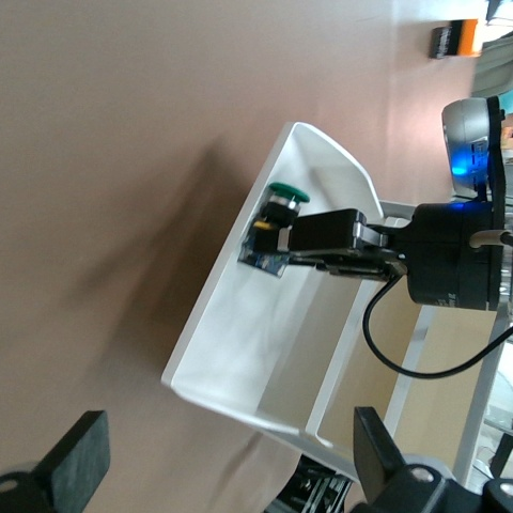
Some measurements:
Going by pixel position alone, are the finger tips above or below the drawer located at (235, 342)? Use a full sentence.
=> In the camera image, the finger tips are below the drawer located at (235, 342).
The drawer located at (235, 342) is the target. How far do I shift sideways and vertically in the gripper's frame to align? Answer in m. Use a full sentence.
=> The in-plane displacement from the gripper axis to the drawer located at (235, 342) amounts to 0.013 m left and 0.036 m down.
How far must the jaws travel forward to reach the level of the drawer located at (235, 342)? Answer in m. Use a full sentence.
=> Measured along the approach axis, the fingertips are short of the drawer located at (235, 342) by 0.229 m.
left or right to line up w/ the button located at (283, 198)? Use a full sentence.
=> The side of the gripper that the button located at (283, 198) is on is the right.
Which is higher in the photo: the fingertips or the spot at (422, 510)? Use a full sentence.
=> In the photo, the fingertips appear higher than the spot at (422, 510).
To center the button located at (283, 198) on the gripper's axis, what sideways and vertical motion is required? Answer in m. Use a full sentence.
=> The sideways and vertical offset from the gripper's axis to the button located at (283, 198) is 0.030 m right and 0.098 m up.
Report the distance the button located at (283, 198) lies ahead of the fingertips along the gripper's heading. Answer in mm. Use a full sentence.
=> The remaining forward travel before the fingers are even with the button located at (283, 198) is 194 mm.
